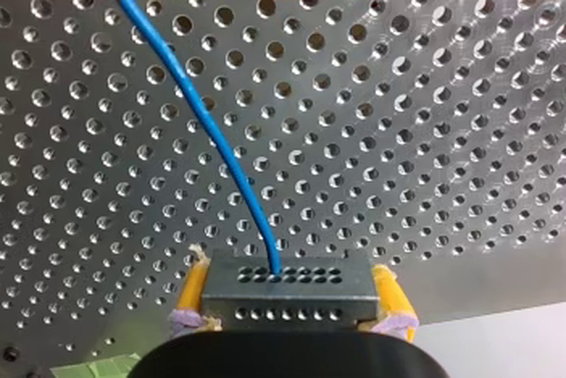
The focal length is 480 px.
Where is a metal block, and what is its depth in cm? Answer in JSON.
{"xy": [321, 296], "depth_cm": 11.1}
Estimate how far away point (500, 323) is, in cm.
37.9
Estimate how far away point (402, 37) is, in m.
0.236
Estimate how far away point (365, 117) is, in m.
0.260
